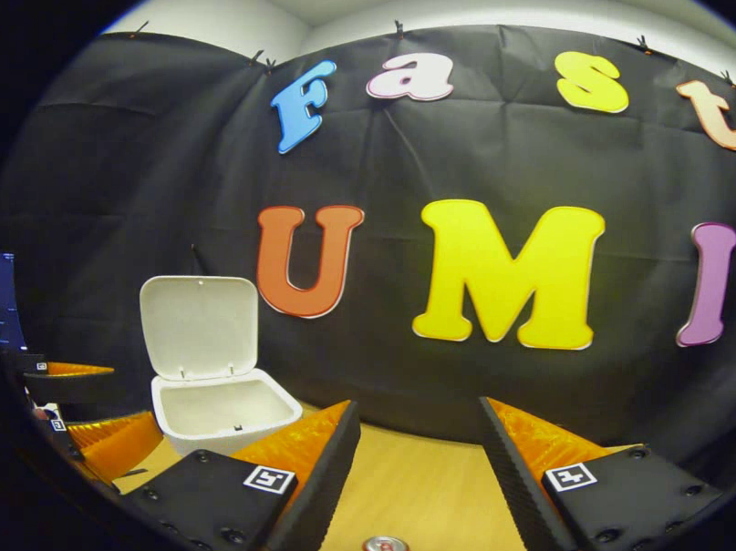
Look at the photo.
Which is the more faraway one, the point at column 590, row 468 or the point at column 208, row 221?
the point at column 208, row 221
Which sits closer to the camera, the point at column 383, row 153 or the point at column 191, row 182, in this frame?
the point at column 383, row 153
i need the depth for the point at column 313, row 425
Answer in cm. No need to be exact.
12 cm
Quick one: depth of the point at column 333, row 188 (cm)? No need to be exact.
68 cm
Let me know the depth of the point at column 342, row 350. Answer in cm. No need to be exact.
67 cm
